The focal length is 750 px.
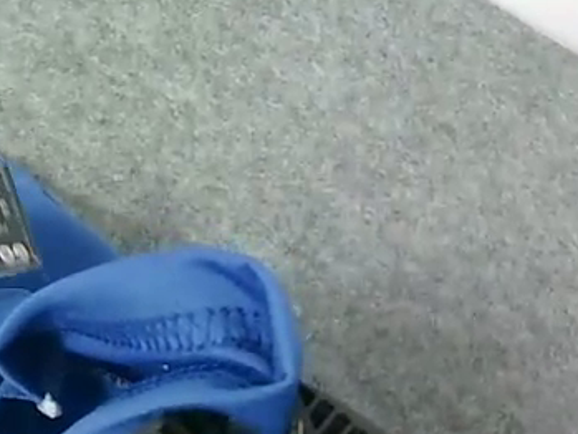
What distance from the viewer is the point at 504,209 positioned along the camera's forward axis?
41.2 centimetres

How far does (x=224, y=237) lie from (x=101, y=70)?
106 millimetres

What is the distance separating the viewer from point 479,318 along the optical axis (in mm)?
388

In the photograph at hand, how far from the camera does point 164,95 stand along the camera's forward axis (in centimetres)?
39.1

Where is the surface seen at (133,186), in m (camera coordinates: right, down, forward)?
(-0.076, -0.015, 0.371)

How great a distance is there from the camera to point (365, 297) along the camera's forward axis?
14.89 inches

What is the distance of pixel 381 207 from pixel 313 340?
8.1 centimetres

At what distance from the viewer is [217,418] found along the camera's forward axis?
11.9 cm

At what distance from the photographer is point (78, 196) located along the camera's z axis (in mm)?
364

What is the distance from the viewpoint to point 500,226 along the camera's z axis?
0.41 meters

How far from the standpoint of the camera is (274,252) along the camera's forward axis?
0.38 m

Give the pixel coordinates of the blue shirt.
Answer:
[161,325]

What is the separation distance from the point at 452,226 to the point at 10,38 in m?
0.24

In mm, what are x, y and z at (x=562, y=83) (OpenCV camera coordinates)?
(160, -78, 446)

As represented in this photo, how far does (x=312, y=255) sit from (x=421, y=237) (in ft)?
0.20
